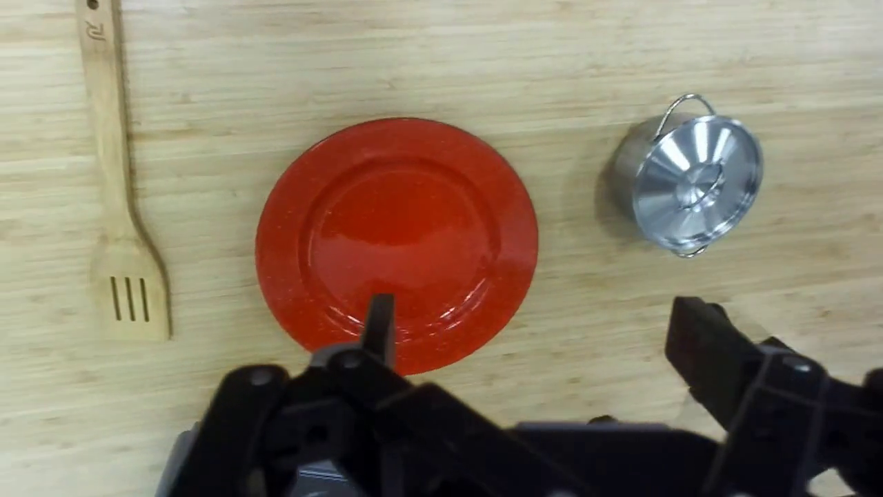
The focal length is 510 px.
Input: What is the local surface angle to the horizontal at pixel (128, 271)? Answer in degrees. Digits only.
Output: 7
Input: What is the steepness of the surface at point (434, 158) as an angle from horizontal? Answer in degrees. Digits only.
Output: 21
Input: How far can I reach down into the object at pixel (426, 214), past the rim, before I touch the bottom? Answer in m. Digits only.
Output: 0.02
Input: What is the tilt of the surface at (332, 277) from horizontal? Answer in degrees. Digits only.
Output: 3
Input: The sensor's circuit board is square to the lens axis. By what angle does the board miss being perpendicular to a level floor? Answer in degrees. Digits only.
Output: 63
